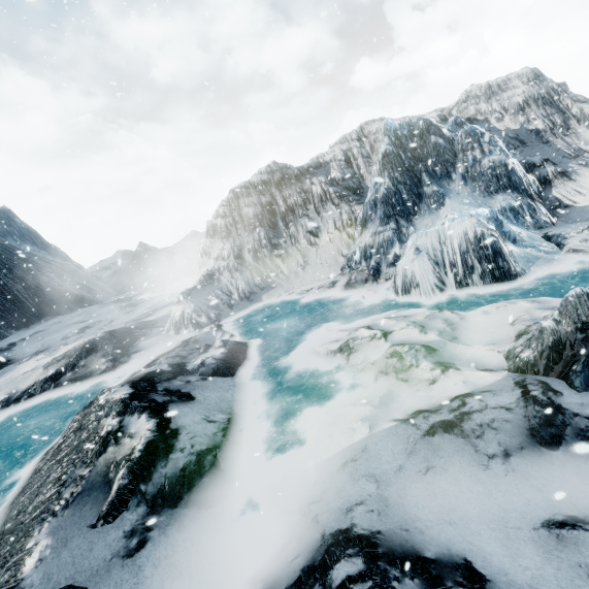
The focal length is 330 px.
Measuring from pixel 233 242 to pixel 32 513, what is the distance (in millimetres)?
11374

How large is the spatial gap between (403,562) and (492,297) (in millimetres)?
6305

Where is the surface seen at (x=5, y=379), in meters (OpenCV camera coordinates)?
(-10.27, 3.00, 12.29)

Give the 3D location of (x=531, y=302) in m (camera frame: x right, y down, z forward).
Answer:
(4.47, 0.15, 6.04)

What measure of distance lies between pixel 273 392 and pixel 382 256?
6.38 metres

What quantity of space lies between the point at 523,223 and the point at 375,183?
18.7 ft

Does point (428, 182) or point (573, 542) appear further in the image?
point (428, 182)

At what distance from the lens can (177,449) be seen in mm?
5010

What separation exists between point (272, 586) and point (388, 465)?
5.25 ft

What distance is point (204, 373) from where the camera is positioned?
724 cm

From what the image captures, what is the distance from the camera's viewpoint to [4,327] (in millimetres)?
23294

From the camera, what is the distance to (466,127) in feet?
41.4

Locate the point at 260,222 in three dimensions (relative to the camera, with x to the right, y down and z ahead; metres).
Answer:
(-1.52, -3.29, 14.93)

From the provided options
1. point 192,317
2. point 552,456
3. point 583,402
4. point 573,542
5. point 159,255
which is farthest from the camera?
point 159,255

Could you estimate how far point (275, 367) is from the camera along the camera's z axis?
7.55m

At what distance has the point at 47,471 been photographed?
549 cm

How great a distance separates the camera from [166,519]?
13.5 feet

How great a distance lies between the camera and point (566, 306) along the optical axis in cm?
400

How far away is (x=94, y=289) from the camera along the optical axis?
101 feet

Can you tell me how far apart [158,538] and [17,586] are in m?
1.46

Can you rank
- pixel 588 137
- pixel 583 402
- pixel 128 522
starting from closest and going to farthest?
pixel 583 402
pixel 128 522
pixel 588 137

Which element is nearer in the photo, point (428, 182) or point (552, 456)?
point (552, 456)

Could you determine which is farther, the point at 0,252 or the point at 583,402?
the point at 0,252
